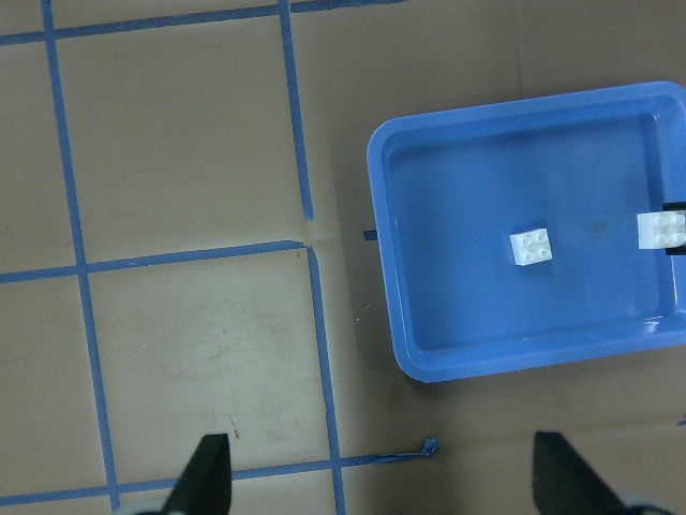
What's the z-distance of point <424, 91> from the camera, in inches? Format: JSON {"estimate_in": 20.2}
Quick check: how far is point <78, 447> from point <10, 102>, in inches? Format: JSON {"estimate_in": 14.4}
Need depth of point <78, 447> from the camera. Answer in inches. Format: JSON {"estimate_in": 20.6}
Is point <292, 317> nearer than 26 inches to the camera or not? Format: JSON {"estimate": true}
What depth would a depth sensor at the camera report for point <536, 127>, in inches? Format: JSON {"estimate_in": 20.1}
